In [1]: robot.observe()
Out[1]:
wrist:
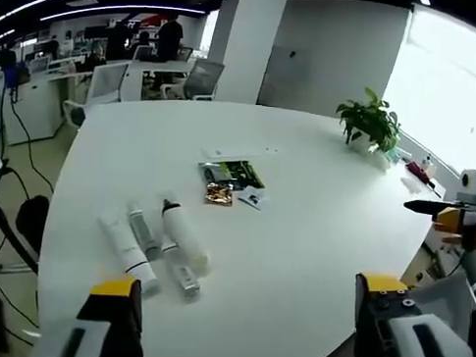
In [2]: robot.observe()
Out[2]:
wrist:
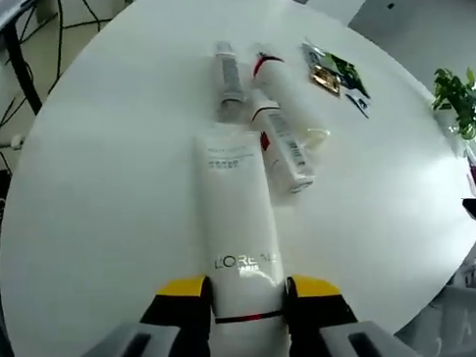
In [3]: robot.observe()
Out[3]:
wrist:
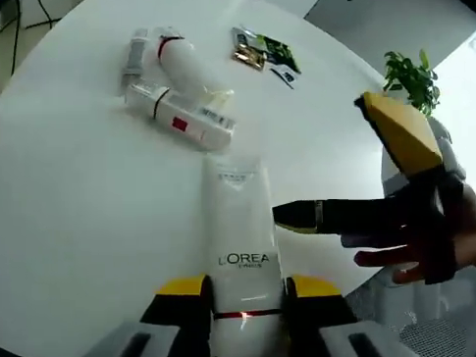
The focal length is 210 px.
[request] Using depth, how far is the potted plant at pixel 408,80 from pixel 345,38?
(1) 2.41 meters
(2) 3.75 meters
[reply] 1
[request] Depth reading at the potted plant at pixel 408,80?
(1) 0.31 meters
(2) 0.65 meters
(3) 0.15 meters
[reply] 2
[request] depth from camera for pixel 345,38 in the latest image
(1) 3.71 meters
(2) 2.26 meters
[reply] 2
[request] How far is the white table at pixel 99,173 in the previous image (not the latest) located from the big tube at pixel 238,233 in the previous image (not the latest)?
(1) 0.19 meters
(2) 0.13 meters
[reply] 2
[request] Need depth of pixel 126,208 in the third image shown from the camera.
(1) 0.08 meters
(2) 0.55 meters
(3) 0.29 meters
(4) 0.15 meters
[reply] 4
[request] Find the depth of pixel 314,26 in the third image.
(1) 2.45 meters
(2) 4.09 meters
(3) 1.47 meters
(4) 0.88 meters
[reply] 4
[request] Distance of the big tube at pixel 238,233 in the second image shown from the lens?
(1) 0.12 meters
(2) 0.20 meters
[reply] 1
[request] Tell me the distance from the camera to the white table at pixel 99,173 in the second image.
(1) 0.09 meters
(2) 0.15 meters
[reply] 2
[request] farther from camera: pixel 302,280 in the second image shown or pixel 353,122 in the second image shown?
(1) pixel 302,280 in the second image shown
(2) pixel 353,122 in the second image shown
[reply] 2
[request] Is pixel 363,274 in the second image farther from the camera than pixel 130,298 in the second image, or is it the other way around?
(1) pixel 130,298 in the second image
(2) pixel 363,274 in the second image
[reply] 2
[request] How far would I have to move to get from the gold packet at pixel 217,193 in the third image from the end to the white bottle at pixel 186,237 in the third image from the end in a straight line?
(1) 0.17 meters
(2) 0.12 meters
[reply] 1
